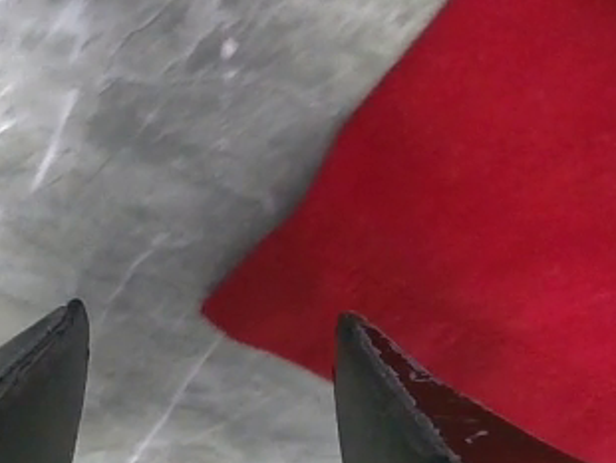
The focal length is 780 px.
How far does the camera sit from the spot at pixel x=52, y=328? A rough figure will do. That's 0.13 m.
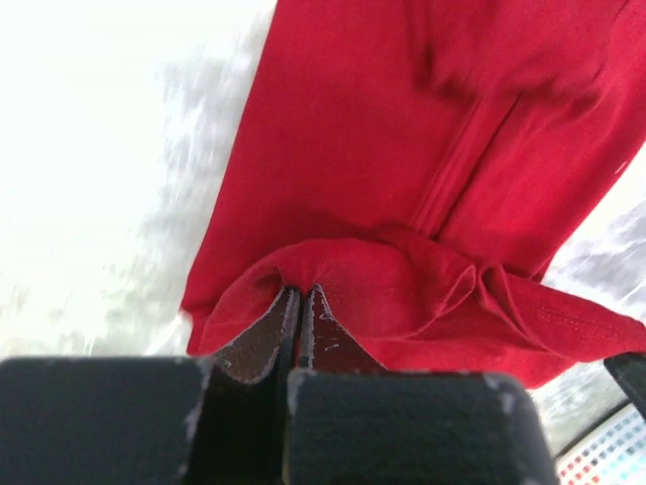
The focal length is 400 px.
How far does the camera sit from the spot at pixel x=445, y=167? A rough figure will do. That's 0.23 m.
